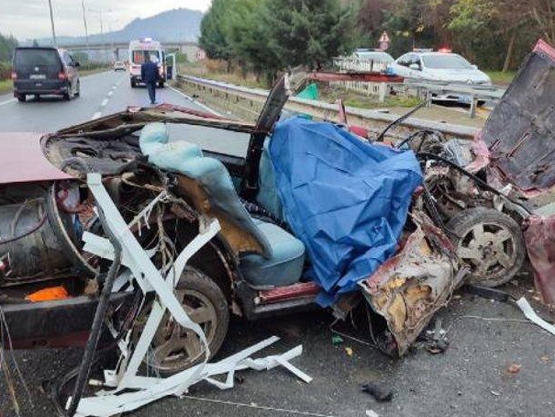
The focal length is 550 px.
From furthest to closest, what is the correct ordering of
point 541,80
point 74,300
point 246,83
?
point 246,83 > point 541,80 > point 74,300

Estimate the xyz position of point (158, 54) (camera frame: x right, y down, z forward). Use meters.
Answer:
(-7.82, -10.07, 35.73)

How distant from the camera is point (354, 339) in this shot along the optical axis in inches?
141

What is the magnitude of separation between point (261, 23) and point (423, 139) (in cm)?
2043

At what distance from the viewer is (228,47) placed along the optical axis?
3427 centimetres

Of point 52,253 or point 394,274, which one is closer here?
point 52,253

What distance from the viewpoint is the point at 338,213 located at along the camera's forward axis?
3408 millimetres

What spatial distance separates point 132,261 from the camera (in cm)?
262

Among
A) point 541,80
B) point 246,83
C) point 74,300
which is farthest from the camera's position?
point 246,83

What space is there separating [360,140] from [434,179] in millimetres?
912

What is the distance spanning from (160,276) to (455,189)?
9.44 ft

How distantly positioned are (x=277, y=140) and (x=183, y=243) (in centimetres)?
122

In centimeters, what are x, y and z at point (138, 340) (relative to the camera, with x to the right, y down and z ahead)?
(-76, 71, 292)

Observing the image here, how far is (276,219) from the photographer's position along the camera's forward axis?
153 inches

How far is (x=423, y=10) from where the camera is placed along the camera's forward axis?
36488mm

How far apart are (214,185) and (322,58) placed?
21711mm

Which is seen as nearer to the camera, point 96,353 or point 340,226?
point 96,353

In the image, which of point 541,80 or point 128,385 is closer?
point 128,385

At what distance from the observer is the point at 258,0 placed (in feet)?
94.0

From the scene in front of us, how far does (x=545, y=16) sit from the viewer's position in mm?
27904

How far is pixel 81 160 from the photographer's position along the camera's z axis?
2.92 metres

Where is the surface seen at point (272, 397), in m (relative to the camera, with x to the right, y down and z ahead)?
(-0.03, 1.02, 2.94)

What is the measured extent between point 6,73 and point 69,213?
38.5 m
